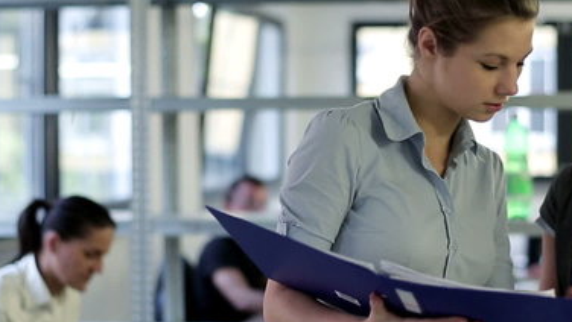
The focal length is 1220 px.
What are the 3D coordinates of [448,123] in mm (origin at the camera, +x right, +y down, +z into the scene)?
(208, -48, 1555)

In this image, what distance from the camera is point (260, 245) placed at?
1430 mm

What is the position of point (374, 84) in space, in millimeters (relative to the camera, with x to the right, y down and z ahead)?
(752, -649, 10272)

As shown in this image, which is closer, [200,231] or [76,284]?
[76,284]

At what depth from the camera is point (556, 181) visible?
1.85 m

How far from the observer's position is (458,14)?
146cm

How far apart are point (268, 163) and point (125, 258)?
3638 millimetres

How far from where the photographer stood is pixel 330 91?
404 inches

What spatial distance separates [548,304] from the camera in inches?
51.0

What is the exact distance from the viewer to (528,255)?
8.72m

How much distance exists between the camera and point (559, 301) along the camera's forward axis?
4.21 ft

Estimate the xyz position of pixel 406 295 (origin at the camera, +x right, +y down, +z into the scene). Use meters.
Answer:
(0.13, 0.15, 1.33)

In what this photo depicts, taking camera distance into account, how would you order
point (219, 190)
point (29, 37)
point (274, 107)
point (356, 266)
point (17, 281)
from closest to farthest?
point (356, 266) < point (17, 281) < point (274, 107) < point (29, 37) < point (219, 190)

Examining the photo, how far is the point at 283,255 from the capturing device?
4.64ft

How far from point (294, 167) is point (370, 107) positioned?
13 cm

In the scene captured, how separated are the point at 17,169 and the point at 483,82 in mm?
4273

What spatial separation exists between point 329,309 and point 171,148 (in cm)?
251

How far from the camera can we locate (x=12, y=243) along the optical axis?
203 inches

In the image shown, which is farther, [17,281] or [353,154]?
[17,281]

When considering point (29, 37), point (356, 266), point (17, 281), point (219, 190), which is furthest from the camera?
point (219, 190)

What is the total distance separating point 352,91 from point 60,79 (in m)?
4.70

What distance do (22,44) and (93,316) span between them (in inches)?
53.2

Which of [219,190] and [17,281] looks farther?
[219,190]
